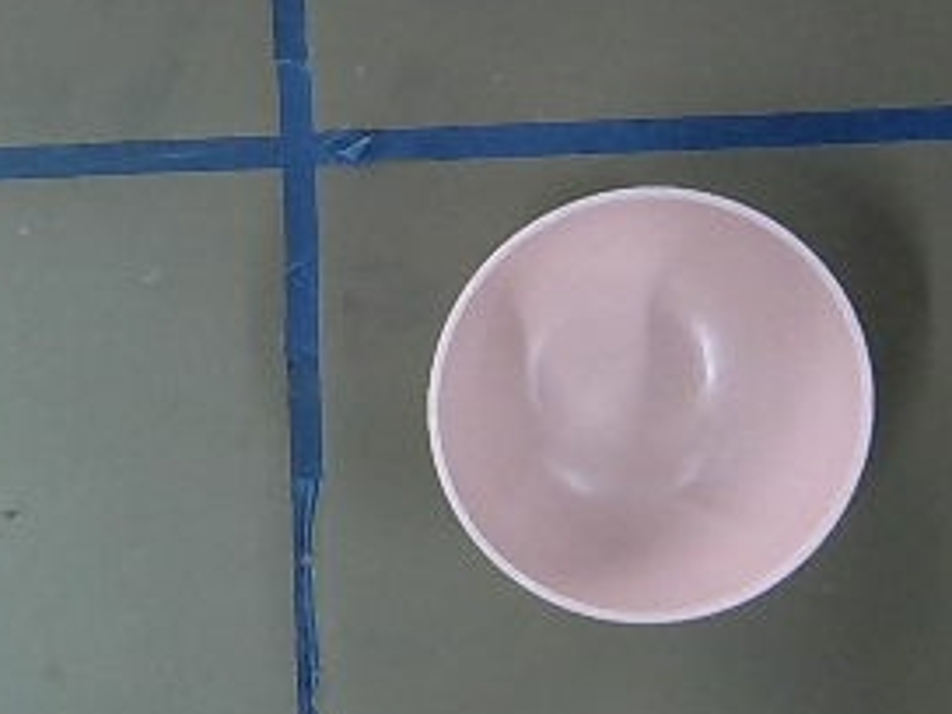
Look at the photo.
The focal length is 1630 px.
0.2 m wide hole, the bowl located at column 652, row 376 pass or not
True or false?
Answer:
true
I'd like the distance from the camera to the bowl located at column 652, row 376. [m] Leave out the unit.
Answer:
0.486
